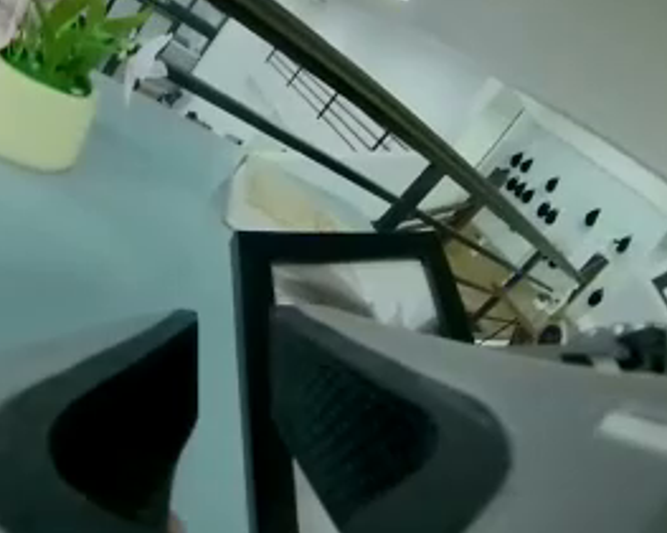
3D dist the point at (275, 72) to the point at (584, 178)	17 ft
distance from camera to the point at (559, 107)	14 ft
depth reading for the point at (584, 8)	9 ft
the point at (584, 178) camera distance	18 ft
